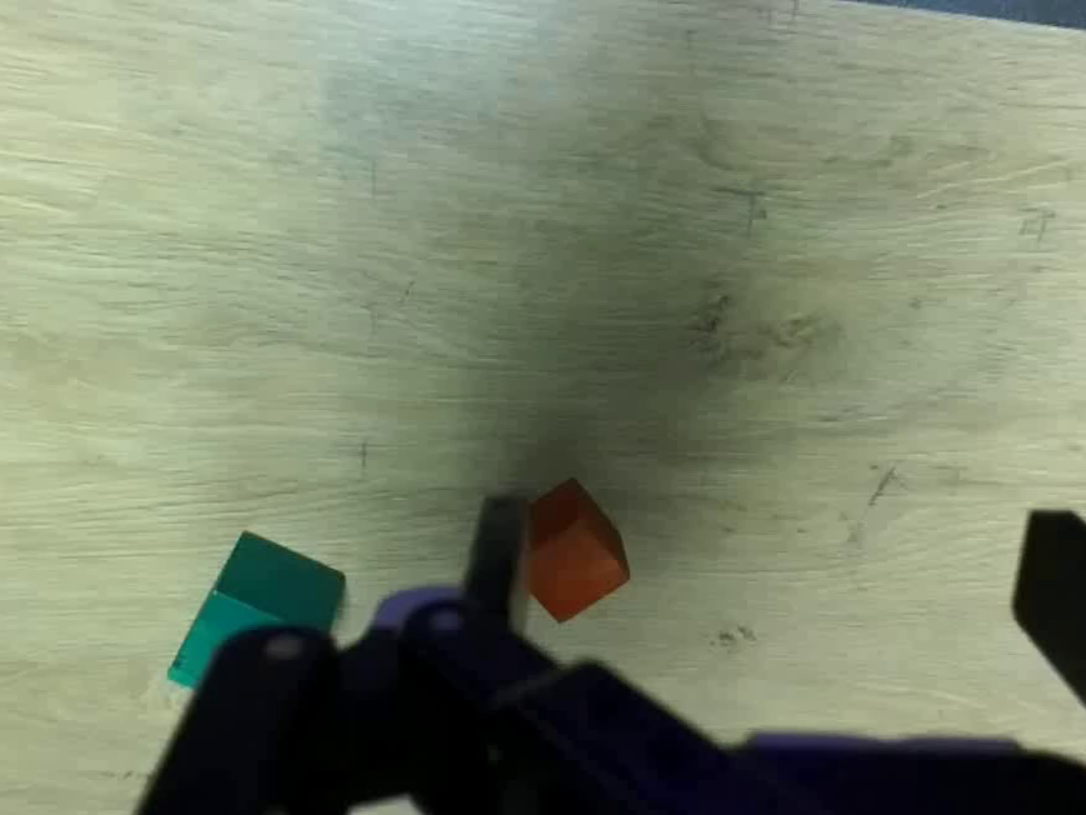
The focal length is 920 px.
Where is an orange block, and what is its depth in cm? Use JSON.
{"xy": [577, 564], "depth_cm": 39.6}
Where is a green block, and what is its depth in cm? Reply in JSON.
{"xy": [260, 601], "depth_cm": 39.0}
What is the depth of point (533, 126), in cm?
35.3
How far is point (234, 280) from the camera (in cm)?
36.6
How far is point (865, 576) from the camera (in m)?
0.456
